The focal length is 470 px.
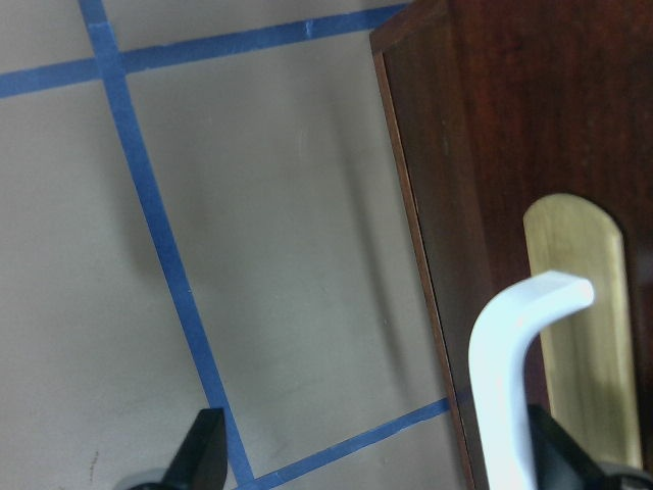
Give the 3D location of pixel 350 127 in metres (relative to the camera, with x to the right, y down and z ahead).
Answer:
(0.012, -0.067, 0.263)

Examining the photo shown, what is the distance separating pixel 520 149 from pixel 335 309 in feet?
0.485

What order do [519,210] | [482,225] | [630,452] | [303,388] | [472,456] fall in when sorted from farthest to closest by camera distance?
[472,456], [303,388], [482,225], [519,210], [630,452]

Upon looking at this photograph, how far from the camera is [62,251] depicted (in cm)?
22.8

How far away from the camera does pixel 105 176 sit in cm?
22.9

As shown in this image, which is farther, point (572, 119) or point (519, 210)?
point (519, 210)

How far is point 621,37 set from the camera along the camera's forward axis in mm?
118

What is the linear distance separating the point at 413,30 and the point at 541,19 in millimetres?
81

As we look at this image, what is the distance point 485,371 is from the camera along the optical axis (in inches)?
5.39

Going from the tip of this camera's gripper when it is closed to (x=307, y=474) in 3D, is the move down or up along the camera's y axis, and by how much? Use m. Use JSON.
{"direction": "down", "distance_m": 0.081}

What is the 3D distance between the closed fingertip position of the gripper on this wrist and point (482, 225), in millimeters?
94

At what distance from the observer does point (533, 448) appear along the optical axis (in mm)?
132

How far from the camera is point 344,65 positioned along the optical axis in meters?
0.257

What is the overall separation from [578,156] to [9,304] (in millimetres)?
247

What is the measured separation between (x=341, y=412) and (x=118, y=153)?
192 millimetres

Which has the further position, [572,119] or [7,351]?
[7,351]

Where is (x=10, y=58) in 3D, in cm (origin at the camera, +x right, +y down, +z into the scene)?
(-14.2, -8.4, 21.0)

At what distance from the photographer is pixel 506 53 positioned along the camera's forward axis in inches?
6.12

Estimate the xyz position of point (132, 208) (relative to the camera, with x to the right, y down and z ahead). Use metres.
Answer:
(-0.098, -0.019, 0.235)

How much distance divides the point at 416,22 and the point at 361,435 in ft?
0.765

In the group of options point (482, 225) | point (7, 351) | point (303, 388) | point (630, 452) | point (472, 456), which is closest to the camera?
point (630, 452)

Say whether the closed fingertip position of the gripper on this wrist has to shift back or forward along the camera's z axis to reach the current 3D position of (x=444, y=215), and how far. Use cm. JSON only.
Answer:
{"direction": "forward", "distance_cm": 7.4}

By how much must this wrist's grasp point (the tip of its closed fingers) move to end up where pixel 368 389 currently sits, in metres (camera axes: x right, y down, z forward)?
(0.012, 0.030, 0.131)

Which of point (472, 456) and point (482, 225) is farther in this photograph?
point (472, 456)

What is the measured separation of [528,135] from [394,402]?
19.8 centimetres

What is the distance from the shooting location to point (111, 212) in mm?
232

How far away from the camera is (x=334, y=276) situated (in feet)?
0.895
